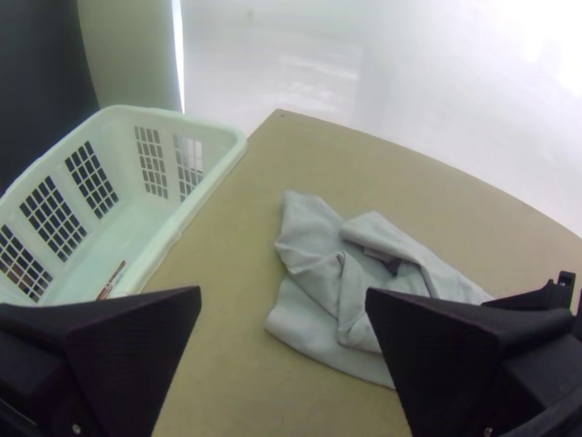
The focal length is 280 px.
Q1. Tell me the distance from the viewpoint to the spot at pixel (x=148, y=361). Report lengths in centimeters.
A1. About 7 centimeters.

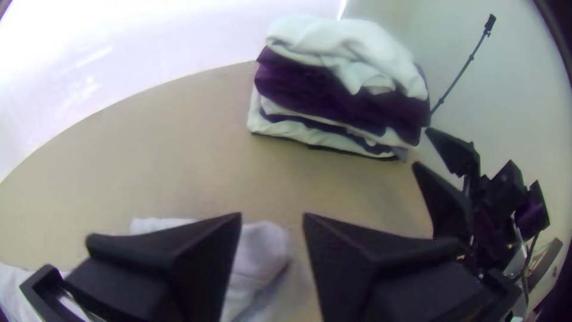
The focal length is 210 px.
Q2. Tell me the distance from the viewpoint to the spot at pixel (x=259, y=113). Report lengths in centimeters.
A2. About 33 centimeters.

